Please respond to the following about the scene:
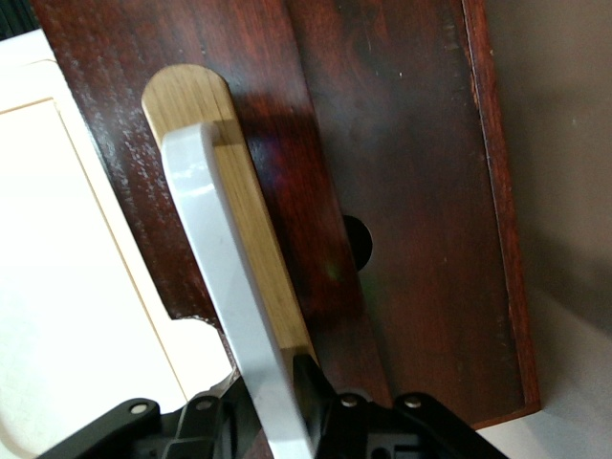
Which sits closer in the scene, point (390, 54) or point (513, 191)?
point (390, 54)

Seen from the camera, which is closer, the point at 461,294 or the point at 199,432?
the point at 199,432

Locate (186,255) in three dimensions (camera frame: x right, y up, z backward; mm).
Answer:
(-49, -8, -148)

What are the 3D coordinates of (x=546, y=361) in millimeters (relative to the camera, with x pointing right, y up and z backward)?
(162, -86, -251)

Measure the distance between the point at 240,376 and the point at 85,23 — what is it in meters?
0.133

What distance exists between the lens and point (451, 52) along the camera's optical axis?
0.212m

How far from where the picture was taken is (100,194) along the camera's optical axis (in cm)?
23.0

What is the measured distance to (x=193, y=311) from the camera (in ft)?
0.513

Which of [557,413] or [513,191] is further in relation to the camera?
[557,413]

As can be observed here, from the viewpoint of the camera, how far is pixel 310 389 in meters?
0.127

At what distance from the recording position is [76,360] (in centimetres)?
26.1

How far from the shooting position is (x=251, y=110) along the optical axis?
0.440ft

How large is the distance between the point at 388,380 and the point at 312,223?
6.67 inches

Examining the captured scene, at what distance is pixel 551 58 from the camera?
6.73 inches

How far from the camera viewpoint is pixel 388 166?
0.227 m

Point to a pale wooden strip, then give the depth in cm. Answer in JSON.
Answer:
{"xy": [257, 249], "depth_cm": 13.4}

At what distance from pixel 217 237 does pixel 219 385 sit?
0.058 meters

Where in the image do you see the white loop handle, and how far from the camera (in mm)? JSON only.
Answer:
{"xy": [239, 315], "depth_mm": 117}

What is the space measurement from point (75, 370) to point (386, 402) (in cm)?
22.1
